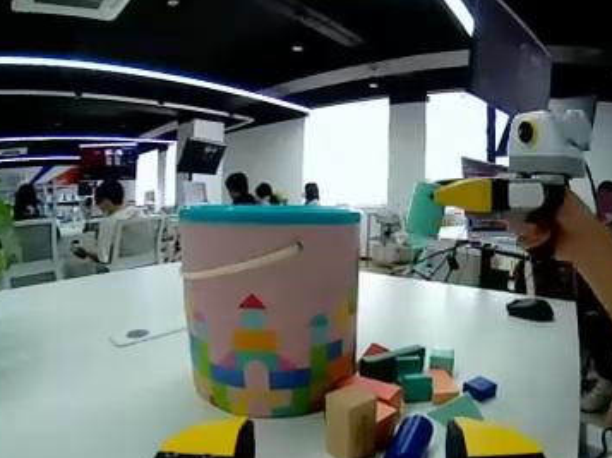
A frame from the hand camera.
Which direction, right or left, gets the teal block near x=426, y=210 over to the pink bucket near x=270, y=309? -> left
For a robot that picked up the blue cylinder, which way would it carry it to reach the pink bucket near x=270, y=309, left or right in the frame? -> left
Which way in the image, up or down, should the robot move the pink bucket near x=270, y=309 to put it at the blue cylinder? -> down
